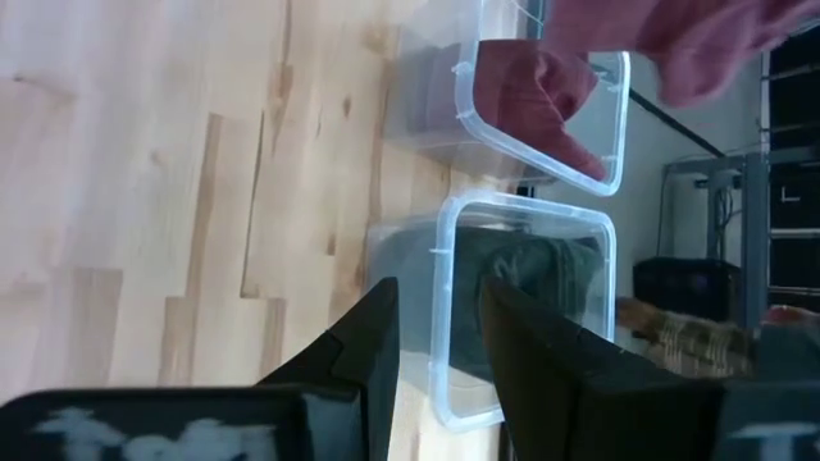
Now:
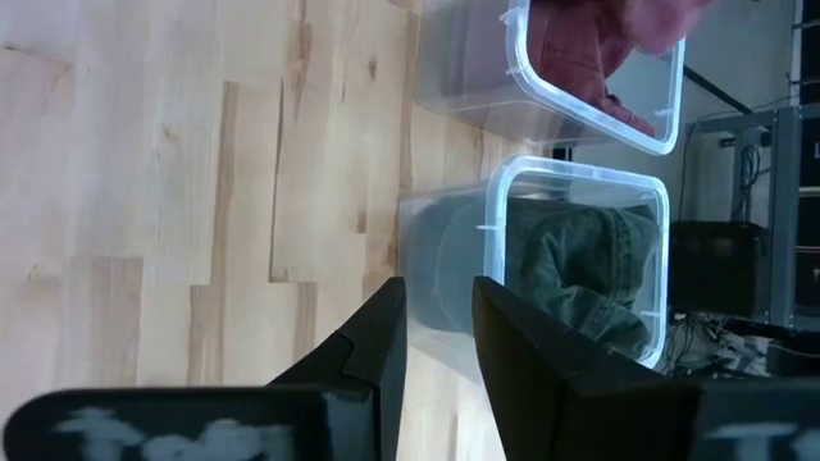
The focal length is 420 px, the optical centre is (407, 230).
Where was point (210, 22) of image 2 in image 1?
[200, 62]
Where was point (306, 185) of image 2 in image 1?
[280, 209]
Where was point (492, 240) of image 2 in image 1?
[441, 262]
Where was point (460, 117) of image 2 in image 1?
[427, 154]
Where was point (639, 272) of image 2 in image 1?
[583, 298]
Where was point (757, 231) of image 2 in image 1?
[731, 269]
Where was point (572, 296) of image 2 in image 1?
hidden
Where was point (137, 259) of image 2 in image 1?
[118, 271]
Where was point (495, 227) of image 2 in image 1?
[444, 250]
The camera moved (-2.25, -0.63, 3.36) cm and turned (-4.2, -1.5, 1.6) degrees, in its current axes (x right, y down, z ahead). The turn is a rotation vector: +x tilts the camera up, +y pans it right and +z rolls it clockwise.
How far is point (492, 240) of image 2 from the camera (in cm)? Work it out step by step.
Same point in image 1: (441, 262)
Lens distortion: small
With the camera's turn undone = (441, 262) rotated by (4.2, 1.5, -1.6) degrees = (452, 230)
Shift in x = 452 − 492 = -40 px
Pixels from centre = 452 − 407 = 45 px
Depth = (focal length × move right − pixels from centre × move ahead) / shift = (420 × (-2.25) − 45 × 3.36) / (-40) = (-945 − 151.2) / (-40) = -1096.2 / (-40) = 27.4 cm
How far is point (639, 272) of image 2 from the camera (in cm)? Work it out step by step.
Same point in image 1: (583, 298)
Lens distortion: small
With the camera's turn undone = (583, 298) rotated by (4.2, 1.5, -1.6) degrees = (596, 262)
Shift in x = 596 − 639 = -43 px
Pixels from centre = 596 − 407 = 189 px
Depth = (focal length × move right − pixels from centre × move ahead) / shift = (420 × (-2.25) − 189 × 3.36) / (-43) = (-945 − 635.04) / (-43) = -1580.04 / (-43) = 36.7 cm
